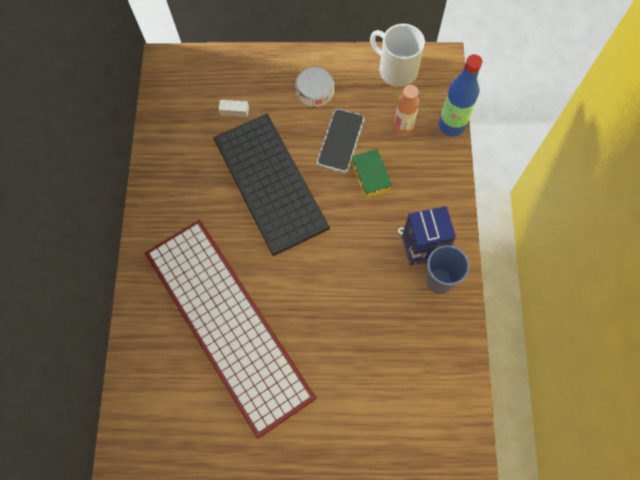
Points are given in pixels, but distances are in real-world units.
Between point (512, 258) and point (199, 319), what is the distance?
4.305 feet

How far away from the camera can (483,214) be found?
2251 millimetres

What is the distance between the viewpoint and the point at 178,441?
46.46 inches

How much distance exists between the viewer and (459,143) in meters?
1.38

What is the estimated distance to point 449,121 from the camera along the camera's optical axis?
4.374 ft

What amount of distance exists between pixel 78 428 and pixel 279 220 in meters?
0.54

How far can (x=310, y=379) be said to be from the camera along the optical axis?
1.21 meters

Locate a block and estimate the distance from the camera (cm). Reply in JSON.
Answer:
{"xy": [233, 108], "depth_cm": 138.9}

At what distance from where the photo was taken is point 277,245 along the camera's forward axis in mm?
1288

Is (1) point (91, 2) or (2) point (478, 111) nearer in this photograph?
(1) point (91, 2)

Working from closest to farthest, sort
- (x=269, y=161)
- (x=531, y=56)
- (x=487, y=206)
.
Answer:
(x=269, y=161) → (x=487, y=206) → (x=531, y=56)

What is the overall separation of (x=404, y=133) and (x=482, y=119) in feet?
3.61

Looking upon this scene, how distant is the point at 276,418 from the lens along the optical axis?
1.17 m

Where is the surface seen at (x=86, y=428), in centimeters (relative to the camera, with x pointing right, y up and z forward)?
(-41.4, -33.5, 113.4)

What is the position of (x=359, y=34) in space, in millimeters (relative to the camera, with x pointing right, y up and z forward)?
(116, 602, 1872)

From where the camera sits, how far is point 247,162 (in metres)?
1.35

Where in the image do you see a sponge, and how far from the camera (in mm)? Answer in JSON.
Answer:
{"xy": [371, 173], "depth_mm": 1327}

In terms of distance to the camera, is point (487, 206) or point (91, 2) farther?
point (487, 206)

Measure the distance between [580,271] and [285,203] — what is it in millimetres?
815
